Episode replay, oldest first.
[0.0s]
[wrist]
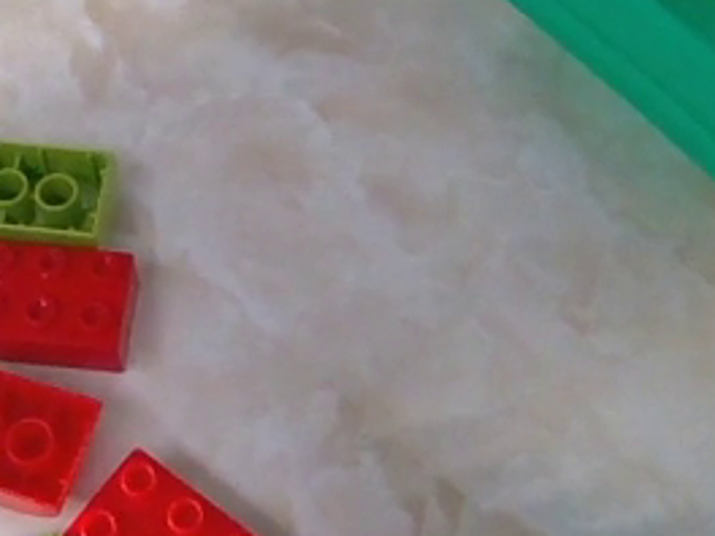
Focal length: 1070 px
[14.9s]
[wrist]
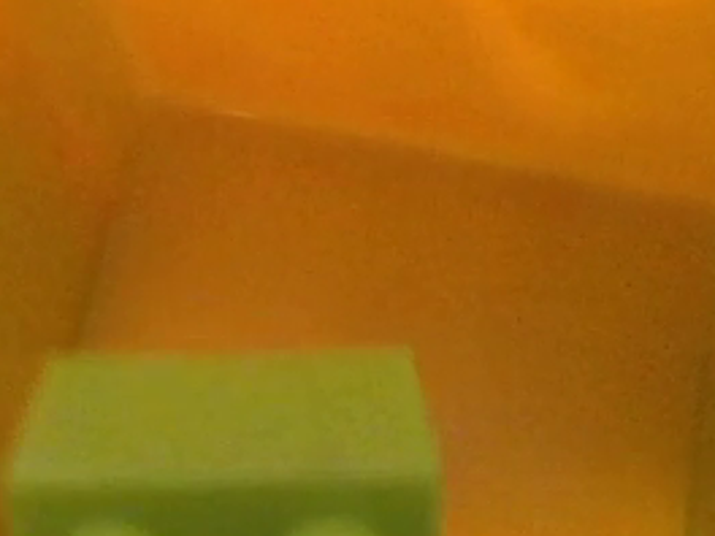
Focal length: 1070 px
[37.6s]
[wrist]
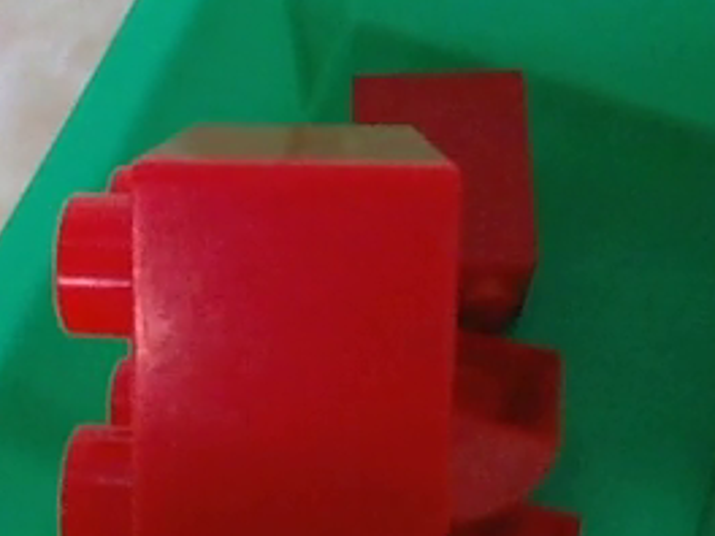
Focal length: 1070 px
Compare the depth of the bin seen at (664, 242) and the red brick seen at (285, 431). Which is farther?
bin
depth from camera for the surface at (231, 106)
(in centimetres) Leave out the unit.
17.9
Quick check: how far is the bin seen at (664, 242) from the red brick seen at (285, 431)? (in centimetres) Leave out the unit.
17.0
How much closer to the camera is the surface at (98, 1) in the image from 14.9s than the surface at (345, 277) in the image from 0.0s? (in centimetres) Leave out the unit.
20.1
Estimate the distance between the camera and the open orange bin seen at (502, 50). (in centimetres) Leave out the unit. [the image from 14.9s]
14.1
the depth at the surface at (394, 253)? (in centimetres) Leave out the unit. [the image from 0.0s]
34.7
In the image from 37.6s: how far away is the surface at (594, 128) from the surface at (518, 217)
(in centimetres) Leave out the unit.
5.0
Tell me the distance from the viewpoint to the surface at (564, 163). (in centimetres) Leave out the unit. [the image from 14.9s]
16.8
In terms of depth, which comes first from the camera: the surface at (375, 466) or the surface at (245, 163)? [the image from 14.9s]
surface at (375, 466)
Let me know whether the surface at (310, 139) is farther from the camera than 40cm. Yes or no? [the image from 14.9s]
no
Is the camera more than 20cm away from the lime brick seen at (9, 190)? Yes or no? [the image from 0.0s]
yes
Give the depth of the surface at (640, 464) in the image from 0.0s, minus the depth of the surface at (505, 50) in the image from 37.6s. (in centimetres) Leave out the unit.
9.6
